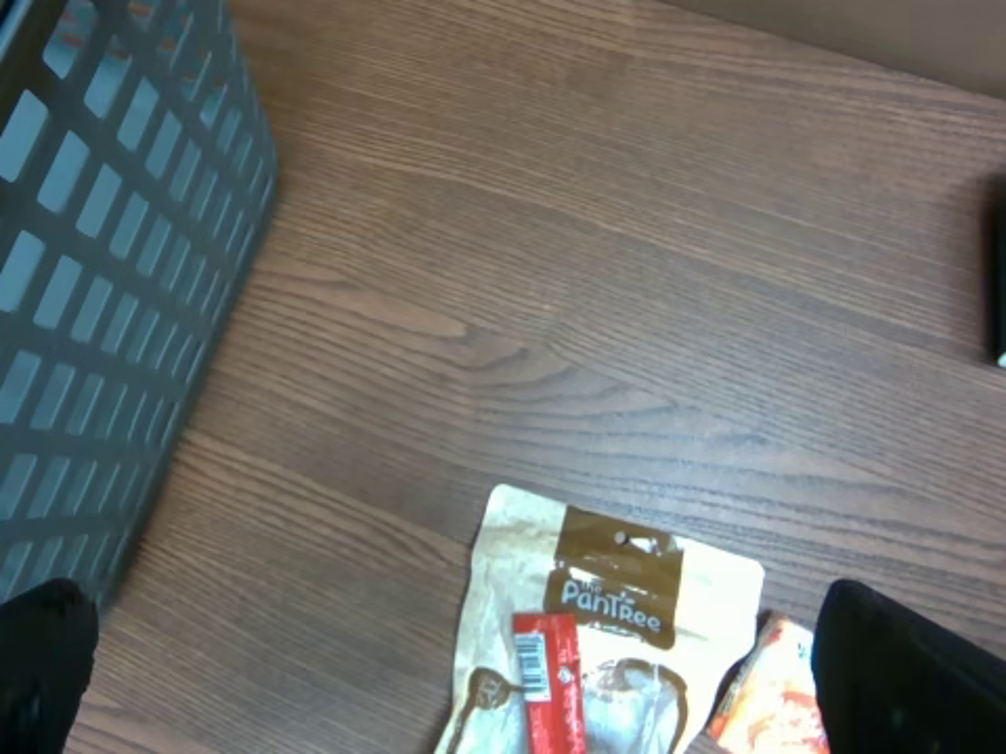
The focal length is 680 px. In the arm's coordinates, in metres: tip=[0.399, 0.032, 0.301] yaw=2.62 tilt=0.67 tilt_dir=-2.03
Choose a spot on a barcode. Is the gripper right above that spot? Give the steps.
Barcode: pixel (531, 646)
Spot straight below the gripper: (468, 546)
Gap right in the picture ~ 0.033 m
Gap up in the picture ~ -0.050 m
Picture right, in the arm's axes = (cos(yaw), sin(yaw)) = (cos(2.62), sin(2.62)) = (-0.867, 0.498)
Picture up, in the arm's axes = (-sin(yaw), cos(yaw)) = (-0.498, -0.867)
Move = gap right * picture right + gap up * picture up = 0.033 * (-0.867, 0.498) + (-0.050) * (-0.498, -0.867) = (-0.004, 0.060) m
Target = tip + move = (0.399, 0.032) + (-0.004, 0.060) = (0.395, 0.092) m
Distance to move = sqrt((-0.004)**2 + 0.060**2) = 0.060 m
Lined up (within 0.02 m)? 0.060 >= 0.02, so no
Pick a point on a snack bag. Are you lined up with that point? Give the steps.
Snack bag: pixel (657, 593)
Spot straight below the gripper: (468, 546)
Gap right in the picture ~ 0.103 m
Gap up in the picture ~ -0.024 m
Picture right, in the arm's axes = (cos(yaw), sin(yaw)) = (cos(2.62), sin(2.62)) = (-0.867, 0.498)
Picture up, in the arm's axes = (-sin(yaw), cos(yaw)) = (-0.498, -0.867)
Move = gap right * picture right + gap up * picture up = 0.103 * (-0.867, 0.498) + (-0.024) * (-0.498, -0.867) = (-0.077, 0.072) m
Target = tip + move = (0.399, 0.032) + (-0.077, 0.072) = (0.322, 0.104) m
Distance to move = sqrt((-0.077)**2 + 0.072**2) = 0.105 m
Lined up (within 0.02 m)? 0.105 >= 0.02, so no
